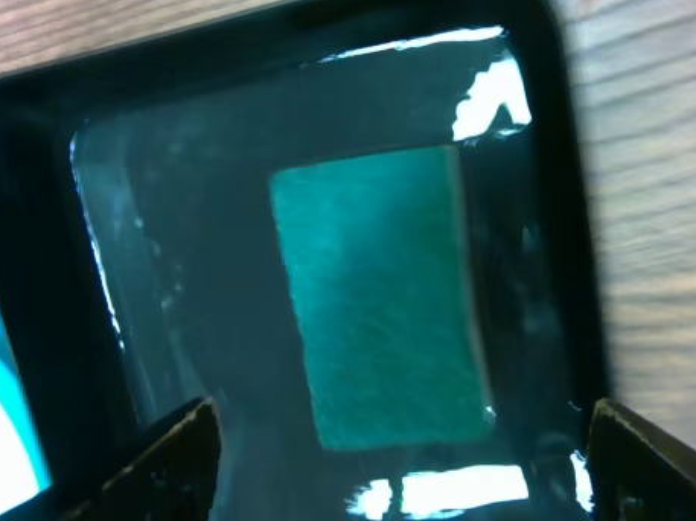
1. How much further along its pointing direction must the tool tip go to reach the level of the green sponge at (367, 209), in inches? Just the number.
2.6
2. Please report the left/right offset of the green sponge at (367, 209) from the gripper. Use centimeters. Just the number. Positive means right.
-1.0
